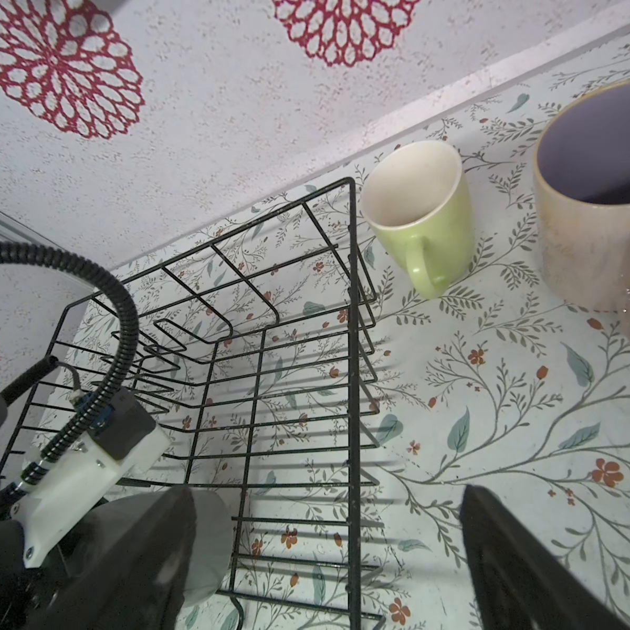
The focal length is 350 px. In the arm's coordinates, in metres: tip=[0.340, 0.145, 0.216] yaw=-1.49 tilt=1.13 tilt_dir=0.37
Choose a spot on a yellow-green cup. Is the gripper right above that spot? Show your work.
Yellow-green cup: at (414, 195)
Going straight down, the gripper lands at: (484, 542)
Gap right in the picture ≈ 0.009 m (as if seen from straight overhead; perspective puts the point's pixel left of the landing spot)
Gap up in the picture ≈ 0.245 m
Picture right, in the arm's axes = (cos(yaw), sin(yaw)) = (cos(-1.49), sin(-1.49)) = (0.081, -0.997)
Picture up, in the arm's axes = (-sin(yaw), cos(yaw)) = (0.997, 0.081)
Move = gap right × picture right + gap up × picture up = 0.009 × (0.081, -0.997) + 0.245 × (0.997, 0.081) = (0.245, 0.011) m
Target = tip + move = (0.340, 0.145) + (0.245, 0.011) = (0.585, 0.156) m
Distance to move = √(0.245² + 0.011²) = 0.245 m
Lined up (within 0.02 m)? 0.245 ≥ 0.02, so no
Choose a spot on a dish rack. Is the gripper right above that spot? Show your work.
Dish rack: at (253, 375)
Going straight down, the gripper lands at: (484, 542)
Gap right in the picture ≈ -0.219 m
Gap up in the picture ≈ 0.156 m
Picture right, in the arm's axes = (cos(yaw), sin(yaw)) = (cos(-1.49), sin(-1.49)) = (0.081, -0.997)
Picture up, in the arm's axes = (-sin(yaw), cos(yaw)) = (0.997, 0.081)
Move = gap right × picture right + gap up × picture up = -0.219 × (0.081, -0.997) + 0.156 × (0.997, 0.081) = (0.138, 0.231) m
Target = tip + move = (0.340, 0.145) + (0.138, 0.231) = (0.478, 0.376) m
Distance to move = √(0.138² + 0.231²) = 0.269 m
Lined up (within 0.02 m)? 0.269 ≥ 0.02, so no
